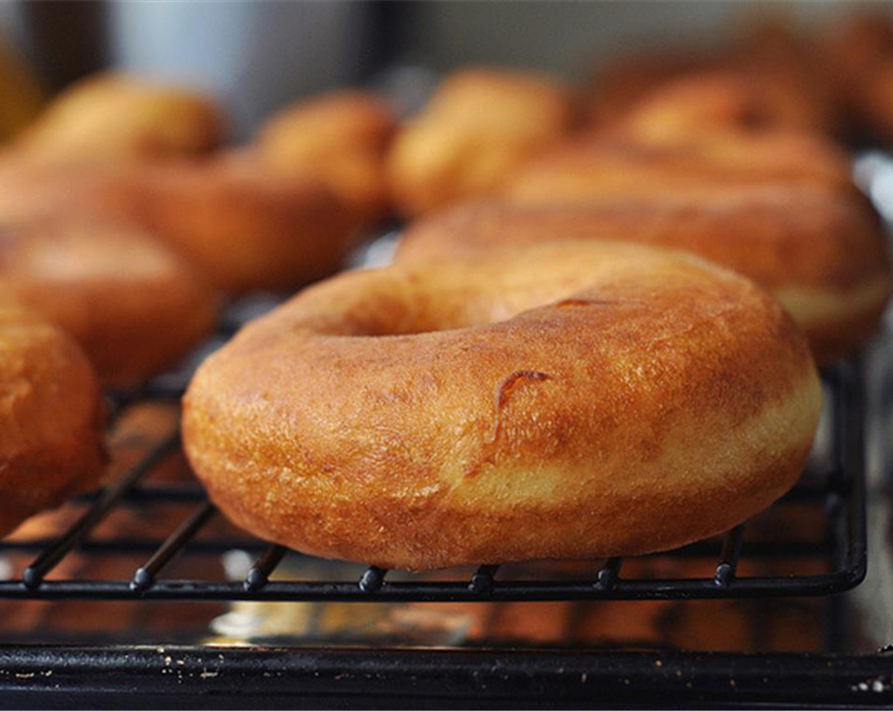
Okay, and how long is the doughnut seen at x=505, y=407?
Options: 93 mm | 173 mm
-> 93 mm
Check which of the doughnut seen at x=505, y=407 and the blurred doughnut seen at x=122, y=122 is farther from the camera.
Options: the blurred doughnut | the doughnut
-> the blurred doughnut
Distance, the blurred doughnut seen at x=122, y=122 to the doughnut seen at x=505, y=407?
Options: 148 mm | 75 mm | 293 mm | 38 mm
-> 293 mm
